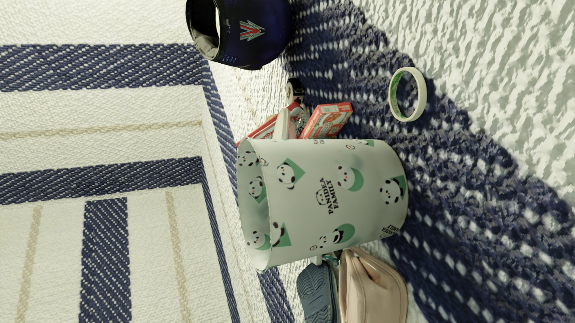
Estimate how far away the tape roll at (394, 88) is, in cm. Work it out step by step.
Opposite edges: (407, 67), (407, 122)
Physical span ≈ 8.7 cm
Span in pixels = 122 − 67 = 55 px
Focal length ≈ 410 px
Distance from the camera = focal length × physical span ÷ span in pixels = 410 × 8.7 ÷ 55 = 64.9 cm
